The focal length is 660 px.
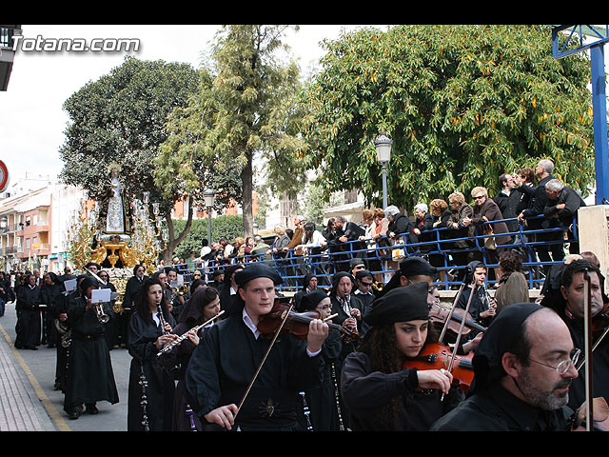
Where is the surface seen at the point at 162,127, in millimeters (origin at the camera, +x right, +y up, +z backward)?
(-8036, 5724, -37406)

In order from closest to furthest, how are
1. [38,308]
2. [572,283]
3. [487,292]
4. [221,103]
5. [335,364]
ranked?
[572,283] → [335,364] → [487,292] → [38,308] → [221,103]

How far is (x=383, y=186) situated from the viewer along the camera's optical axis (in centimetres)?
1457

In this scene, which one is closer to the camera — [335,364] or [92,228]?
[335,364]

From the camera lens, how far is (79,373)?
30.8ft

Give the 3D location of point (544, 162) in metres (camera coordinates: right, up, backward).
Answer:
(3.35, 0.92, -9.24)

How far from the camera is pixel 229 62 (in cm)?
2542

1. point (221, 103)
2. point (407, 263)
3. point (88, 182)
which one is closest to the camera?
point (407, 263)

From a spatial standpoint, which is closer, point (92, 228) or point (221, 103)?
point (92, 228)

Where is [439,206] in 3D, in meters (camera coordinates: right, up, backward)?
(2.31, 0.38, -11.38)

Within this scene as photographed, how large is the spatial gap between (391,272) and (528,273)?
2691mm

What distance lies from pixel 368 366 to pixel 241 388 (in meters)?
0.96

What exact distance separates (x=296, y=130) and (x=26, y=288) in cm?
1201

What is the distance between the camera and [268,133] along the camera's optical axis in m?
26.5

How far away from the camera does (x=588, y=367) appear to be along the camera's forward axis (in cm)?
245

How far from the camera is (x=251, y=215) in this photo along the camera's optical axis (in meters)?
27.5

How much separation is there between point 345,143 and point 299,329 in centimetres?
2036

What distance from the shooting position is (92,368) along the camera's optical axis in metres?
9.48

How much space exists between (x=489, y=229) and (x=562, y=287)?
6242mm

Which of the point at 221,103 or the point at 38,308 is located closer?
the point at 38,308

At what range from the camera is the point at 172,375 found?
7211 millimetres

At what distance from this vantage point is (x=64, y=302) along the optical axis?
11.2m

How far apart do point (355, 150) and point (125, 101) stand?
18043 millimetres
